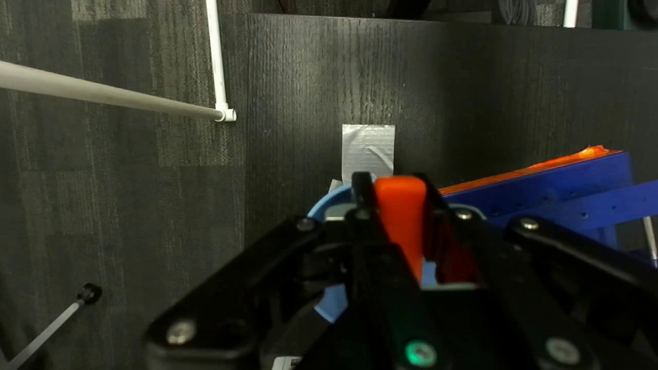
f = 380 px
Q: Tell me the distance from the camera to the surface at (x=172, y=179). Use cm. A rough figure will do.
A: That's 133 centimetres.
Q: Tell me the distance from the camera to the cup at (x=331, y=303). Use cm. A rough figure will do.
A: That's 24 centimetres.
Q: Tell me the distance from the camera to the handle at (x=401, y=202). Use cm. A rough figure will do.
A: That's 16 centimetres.
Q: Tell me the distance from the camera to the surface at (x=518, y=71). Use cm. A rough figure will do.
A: That's 33 centimetres.
